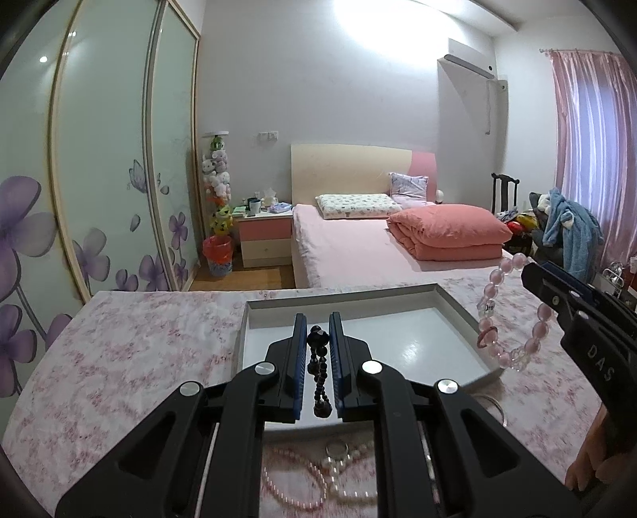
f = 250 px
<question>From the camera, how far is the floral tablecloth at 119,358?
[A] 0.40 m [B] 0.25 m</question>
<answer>B</answer>
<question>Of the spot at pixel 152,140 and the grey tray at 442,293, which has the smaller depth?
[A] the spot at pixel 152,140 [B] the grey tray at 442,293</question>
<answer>B</answer>
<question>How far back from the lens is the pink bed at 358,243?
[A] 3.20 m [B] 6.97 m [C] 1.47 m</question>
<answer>C</answer>
